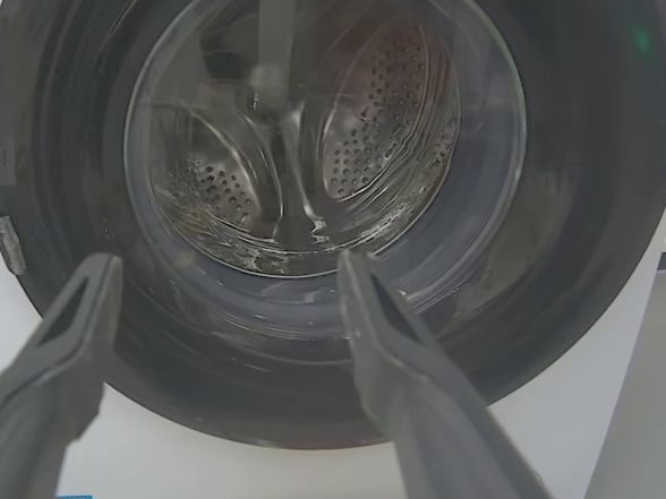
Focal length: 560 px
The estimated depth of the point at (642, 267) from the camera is 53.2cm.
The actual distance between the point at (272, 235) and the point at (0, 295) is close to 23.9cm.
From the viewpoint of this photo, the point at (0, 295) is 42.5cm away.
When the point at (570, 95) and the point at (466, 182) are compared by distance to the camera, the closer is the point at (570, 95).
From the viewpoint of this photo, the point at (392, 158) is 49.9cm away.
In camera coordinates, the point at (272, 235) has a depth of 50.8cm.
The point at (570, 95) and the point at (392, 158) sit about 14.5cm from each other.
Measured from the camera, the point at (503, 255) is 46.8cm away.
